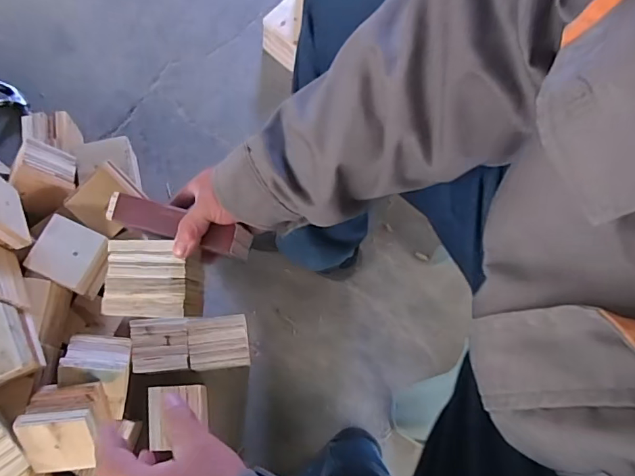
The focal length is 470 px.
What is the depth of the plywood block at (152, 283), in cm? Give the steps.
Opposite edges: (104, 278), (203, 278)
True span ≈ 10.9 cm
Span in pixels = 203 - 104 = 99 px
Depth = focal length × true span / span in pixels = 470 × 10.9 / 99 = 51.7 cm
